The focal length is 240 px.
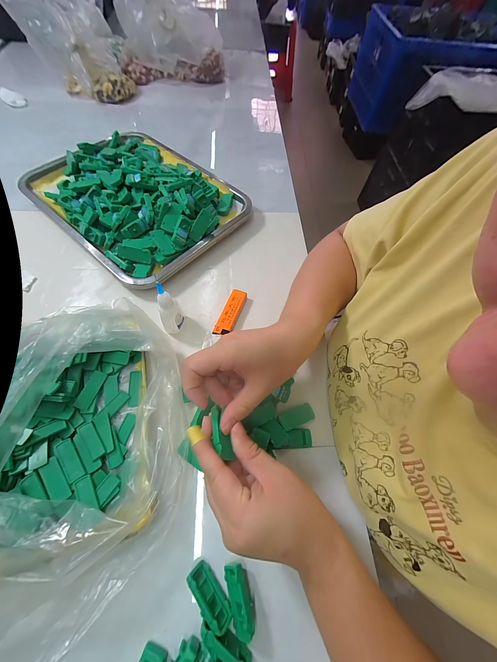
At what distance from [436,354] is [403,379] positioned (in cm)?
3.5

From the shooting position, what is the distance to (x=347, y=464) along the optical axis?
0.819 ft

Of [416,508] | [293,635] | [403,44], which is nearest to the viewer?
[416,508]

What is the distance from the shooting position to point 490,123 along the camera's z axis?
1.011 m

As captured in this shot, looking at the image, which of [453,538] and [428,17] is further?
[428,17]

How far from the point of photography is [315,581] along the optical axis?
17.3 cm

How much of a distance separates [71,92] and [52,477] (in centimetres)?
88.1

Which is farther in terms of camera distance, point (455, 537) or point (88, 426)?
point (88, 426)

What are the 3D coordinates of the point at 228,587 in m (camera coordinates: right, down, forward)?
(-0.018, 0.226, 0.215)

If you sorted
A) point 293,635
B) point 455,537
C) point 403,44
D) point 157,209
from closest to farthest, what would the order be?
point 455,537 < point 293,635 < point 157,209 < point 403,44

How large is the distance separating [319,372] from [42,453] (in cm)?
30.6

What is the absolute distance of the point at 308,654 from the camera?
0.202 metres

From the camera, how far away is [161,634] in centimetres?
20.5

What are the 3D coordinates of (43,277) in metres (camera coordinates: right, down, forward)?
(-0.309, -0.082, 0.366)

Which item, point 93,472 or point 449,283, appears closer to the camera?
point 449,283

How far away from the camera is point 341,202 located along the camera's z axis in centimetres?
187.4

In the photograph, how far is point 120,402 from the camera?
28.1 cm

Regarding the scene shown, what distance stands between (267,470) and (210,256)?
32.1cm

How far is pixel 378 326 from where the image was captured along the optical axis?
240mm

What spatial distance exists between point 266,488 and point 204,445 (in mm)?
56

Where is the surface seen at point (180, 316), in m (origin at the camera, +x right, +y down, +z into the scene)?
(-0.091, -0.019, 0.324)

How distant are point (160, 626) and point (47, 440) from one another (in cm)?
19.4

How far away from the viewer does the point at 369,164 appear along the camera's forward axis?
1945 mm
